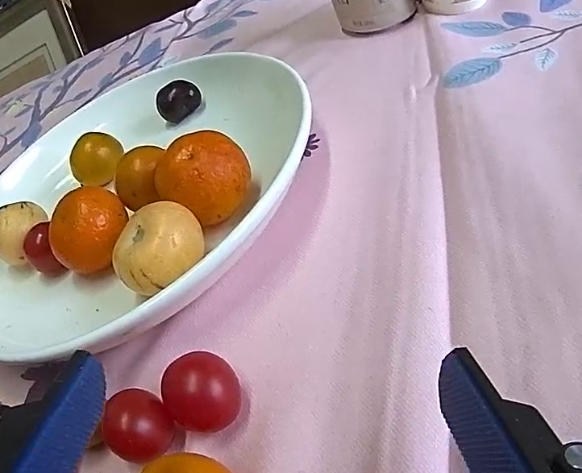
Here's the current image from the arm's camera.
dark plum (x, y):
column 179, row 98
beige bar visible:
0.
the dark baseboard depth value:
No dark baseboard in this image.
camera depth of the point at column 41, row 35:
42.7 inches.
